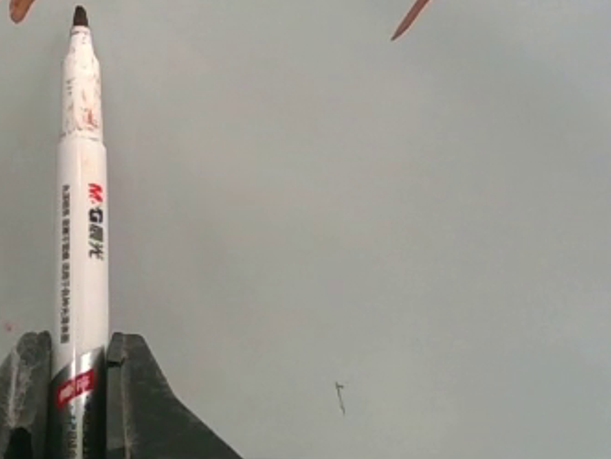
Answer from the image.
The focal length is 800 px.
The actual distance between point (555,169) and point (547,153) is close to 4 mm.
Relative to the camera, point (292,4) sits at a depth of 170 mm.
The camera's distance to point (533,302) comes out to 203 mm.
From the look of it, point (443,87) is 178 mm from the camera.
The z-distance from the camera to point (10,252) is 202 mm.
The distance between the lens and point (584,184) is 188 mm.
